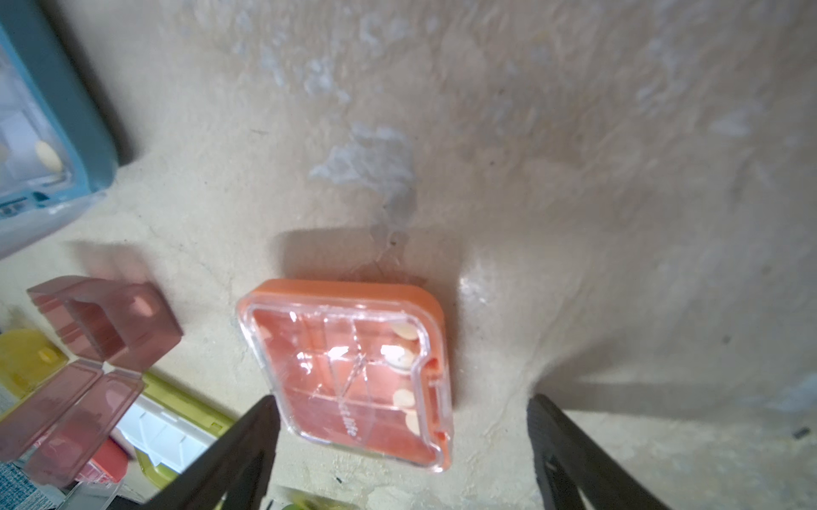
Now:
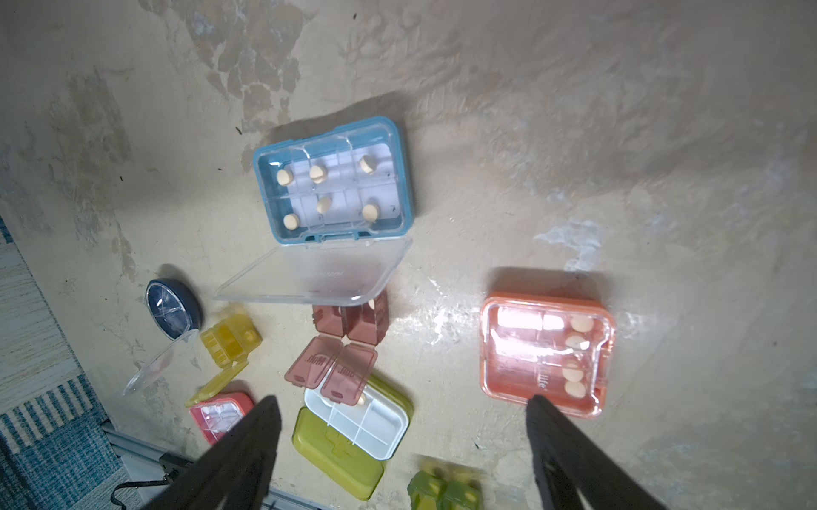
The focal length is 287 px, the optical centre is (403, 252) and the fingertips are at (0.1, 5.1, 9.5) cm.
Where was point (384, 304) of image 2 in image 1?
[160, 306]
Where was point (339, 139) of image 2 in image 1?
out of view
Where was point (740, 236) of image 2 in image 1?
[666, 123]
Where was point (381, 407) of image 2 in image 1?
[200, 445]
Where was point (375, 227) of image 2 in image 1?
[59, 182]
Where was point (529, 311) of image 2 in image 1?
[307, 315]
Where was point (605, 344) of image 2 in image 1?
[431, 364]
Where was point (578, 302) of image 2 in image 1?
[385, 292]
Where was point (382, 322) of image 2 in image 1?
[150, 337]
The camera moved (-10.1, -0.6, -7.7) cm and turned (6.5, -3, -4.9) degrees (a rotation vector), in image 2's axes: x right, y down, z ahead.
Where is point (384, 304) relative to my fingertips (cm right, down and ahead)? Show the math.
Match in image 1: (160, 306)
Lens distortion: small
With the camera's turn undone = (160, 306) rotated by (-6.5, 3, 4.9) degrees = (175, 317)
Shift in x = 175 - 384 = -209 px
Pixels from centre = 175 - 403 = -228 px
Depth = (focal length * move right - pixels from centre * move ahead) / shift = (287 * (-10.1) - (-228) * (-7.7)) / (-209) = (-2898.7 - 1755.6) / (-209) = -4654.3 / (-209) = 22.3 cm
Right of the camera: about -1.5 cm
Down from the camera: about 3.8 cm
From the fingertips = (right, down, depth) - fingertips = (-1.5, 3.8, 22.3) - (0.1, 5.1, 9.5) = (-1.6, -1.3, 12.8) cm
Between the fingers? no
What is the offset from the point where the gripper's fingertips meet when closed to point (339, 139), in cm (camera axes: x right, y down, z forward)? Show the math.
Match in image 1: out of view, so can't triangulate
Estimated depth: about 18.2 cm
Right of the camera: about -4.1 cm
Down from the camera: about -6.7 cm
From the fingertips = (right, down, depth) - fingertips = (-4.1, -6.7, 18.2) - (0.1, 5.1, 9.5) = (-4.2, -11.8, 8.7) cm
Between the fingers? no
